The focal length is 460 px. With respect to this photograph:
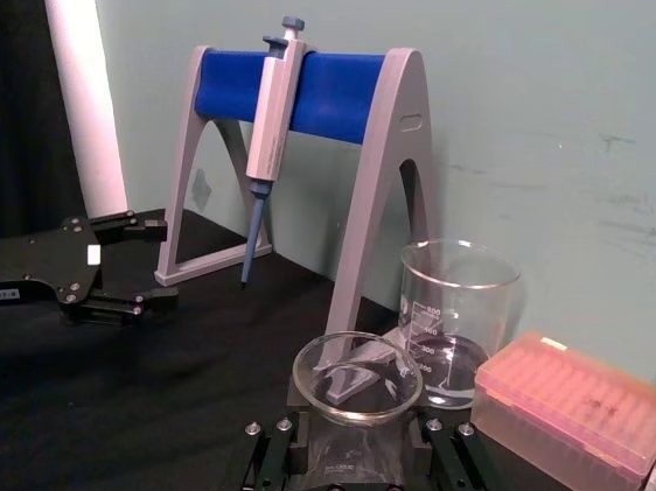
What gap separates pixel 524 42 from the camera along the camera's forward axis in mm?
352

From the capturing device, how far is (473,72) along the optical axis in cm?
39.0

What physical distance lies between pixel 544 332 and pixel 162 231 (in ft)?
1.12

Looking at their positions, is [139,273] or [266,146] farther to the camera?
[139,273]

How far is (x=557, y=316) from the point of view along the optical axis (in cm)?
38.8

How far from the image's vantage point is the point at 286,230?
2.114ft

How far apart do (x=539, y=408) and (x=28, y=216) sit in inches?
39.21

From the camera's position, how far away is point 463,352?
0.36 metres

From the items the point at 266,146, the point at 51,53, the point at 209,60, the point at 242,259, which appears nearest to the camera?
the point at 266,146

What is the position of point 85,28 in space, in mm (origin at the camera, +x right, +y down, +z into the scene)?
(-483, -434, 914)

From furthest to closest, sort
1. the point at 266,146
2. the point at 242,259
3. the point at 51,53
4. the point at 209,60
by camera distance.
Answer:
the point at 51,53
the point at 242,259
the point at 209,60
the point at 266,146

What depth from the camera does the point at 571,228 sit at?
36.2 centimetres

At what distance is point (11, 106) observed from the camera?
2.821 ft

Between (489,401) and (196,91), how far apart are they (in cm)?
43.1

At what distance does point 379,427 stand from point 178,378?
30.8 cm

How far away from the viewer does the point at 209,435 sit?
34.5cm

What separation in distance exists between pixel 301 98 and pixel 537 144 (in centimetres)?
20.0

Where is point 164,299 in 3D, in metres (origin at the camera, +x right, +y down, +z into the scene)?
(-0.118, 0.039, 0.333)

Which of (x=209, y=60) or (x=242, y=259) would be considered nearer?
(x=209, y=60)

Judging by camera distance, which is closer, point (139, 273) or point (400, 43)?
point (400, 43)

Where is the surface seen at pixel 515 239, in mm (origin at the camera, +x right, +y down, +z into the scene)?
(164, -5, 399)

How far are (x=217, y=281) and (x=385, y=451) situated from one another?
1.529 ft

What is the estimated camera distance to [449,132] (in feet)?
1.38
